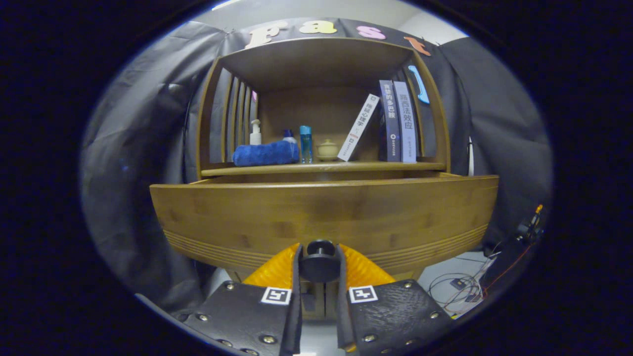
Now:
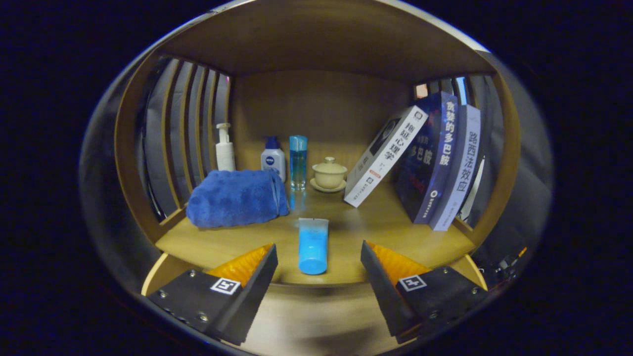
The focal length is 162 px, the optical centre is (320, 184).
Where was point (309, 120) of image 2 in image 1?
[312, 119]
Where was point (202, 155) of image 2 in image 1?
[241, 136]
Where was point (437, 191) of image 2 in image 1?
[395, 134]
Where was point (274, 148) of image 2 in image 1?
[289, 136]
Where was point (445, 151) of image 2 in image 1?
[390, 109]
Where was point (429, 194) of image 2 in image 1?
[389, 137]
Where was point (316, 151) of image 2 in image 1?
[319, 138]
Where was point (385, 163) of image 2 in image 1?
[358, 128]
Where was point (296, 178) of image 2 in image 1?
[306, 155]
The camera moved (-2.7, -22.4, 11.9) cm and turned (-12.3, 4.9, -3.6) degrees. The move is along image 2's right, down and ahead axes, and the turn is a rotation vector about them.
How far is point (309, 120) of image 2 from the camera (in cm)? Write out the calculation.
Same point in image 1: (312, 119)
Lens distortion: too large to triangulate
Depth: about 39.8 cm
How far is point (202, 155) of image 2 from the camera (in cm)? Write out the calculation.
Same point in image 1: (241, 136)
Lens distortion: too large to triangulate
Depth: about 27.8 cm
